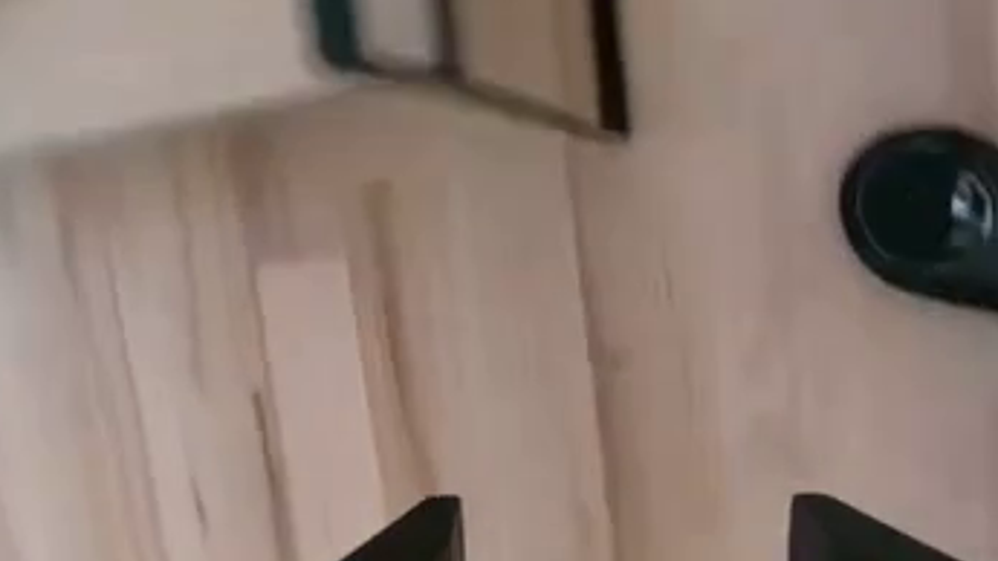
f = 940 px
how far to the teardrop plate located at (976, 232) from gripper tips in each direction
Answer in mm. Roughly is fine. 119 mm right; 2 mm up; 185 mm forward
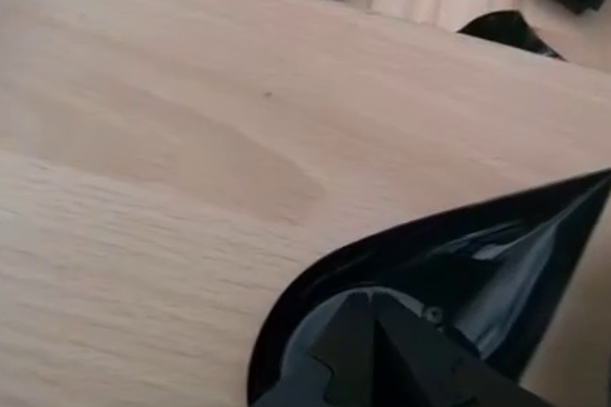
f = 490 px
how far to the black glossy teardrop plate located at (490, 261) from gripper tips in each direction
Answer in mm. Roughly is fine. 29 mm right; 9 mm up; 12 mm forward
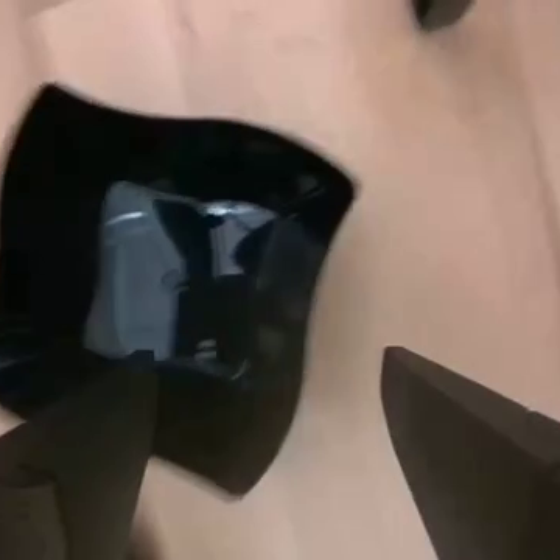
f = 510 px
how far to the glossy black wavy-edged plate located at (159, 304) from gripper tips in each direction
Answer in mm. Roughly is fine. 25 mm left; 12 mm up; 9 mm forward
